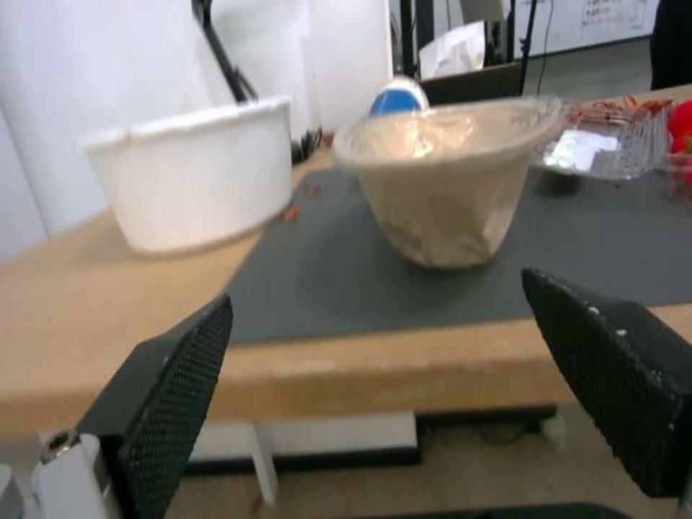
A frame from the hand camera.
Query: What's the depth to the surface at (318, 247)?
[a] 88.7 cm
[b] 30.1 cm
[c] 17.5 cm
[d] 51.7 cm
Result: b
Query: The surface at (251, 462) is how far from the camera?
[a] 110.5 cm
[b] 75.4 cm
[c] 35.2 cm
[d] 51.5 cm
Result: a
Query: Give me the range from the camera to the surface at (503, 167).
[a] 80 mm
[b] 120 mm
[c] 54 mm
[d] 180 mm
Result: d
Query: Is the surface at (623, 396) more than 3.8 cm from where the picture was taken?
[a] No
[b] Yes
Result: b
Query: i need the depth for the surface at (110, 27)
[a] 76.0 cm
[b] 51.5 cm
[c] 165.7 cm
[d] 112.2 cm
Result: a
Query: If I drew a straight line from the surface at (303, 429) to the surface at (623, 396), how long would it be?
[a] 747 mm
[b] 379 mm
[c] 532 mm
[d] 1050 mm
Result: d
